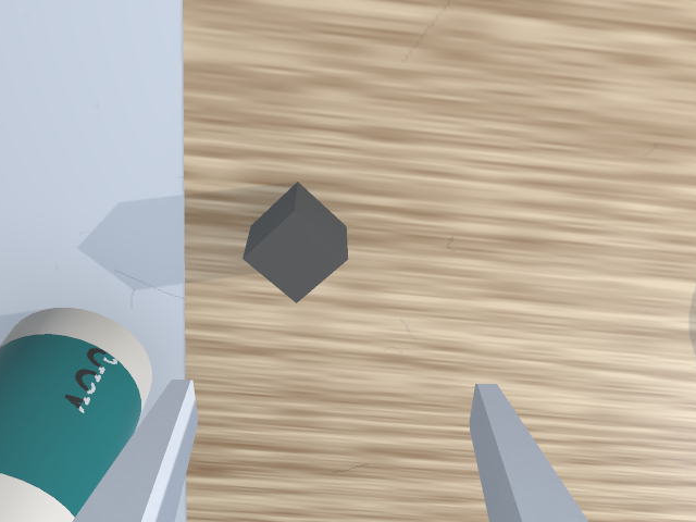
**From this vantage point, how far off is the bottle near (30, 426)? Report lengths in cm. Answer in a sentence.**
Measured from the camera, the bottle near (30, 426) is 16.2 cm away.

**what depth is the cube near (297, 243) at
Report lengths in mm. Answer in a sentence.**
The distance between the lens and the cube near (297, 243) is 173 mm.

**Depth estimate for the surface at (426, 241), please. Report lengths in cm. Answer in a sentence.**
In this image, the depth of the surface at (426, 241) is roughly 19.8 cm.

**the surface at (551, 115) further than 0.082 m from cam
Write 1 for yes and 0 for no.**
1

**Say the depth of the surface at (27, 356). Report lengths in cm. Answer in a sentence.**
From where the picture was taken, the surface at (27, 356) is about 18.4 cm away.

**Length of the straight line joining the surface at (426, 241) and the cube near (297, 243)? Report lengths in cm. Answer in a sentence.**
The cube near (297, 243) lies at a distance from the surface at (426, 241) of about 4.6 cm.

